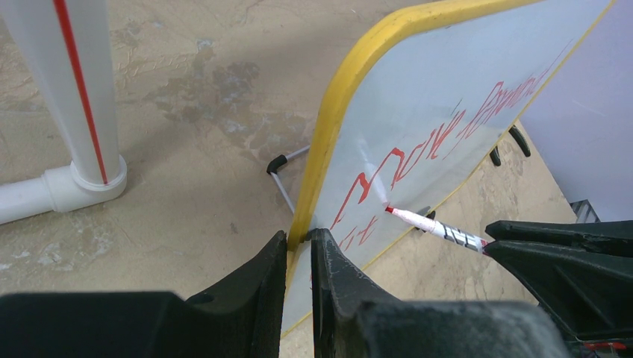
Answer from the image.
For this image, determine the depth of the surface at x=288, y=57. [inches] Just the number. 16
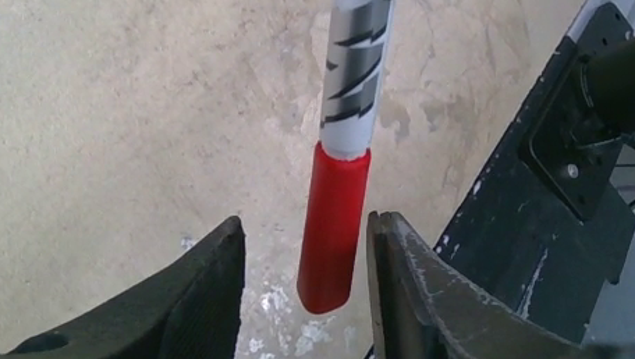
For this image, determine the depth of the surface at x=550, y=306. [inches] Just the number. 14
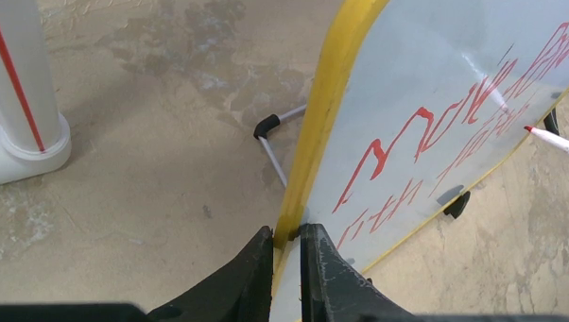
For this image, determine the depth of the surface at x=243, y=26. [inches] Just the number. 14
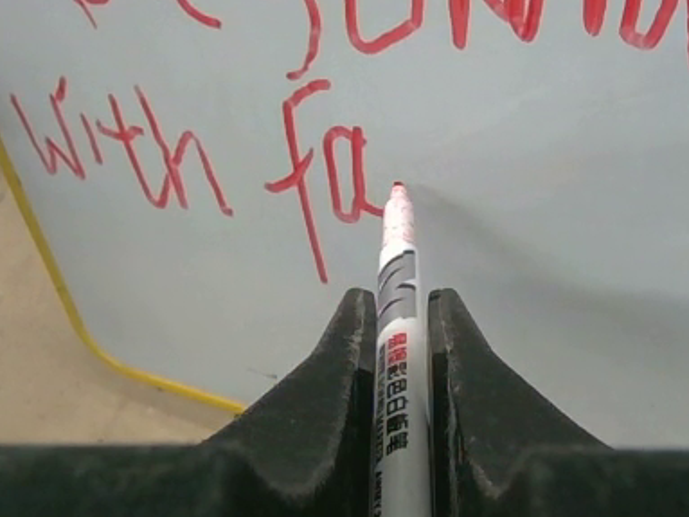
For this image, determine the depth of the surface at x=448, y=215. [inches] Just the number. 9
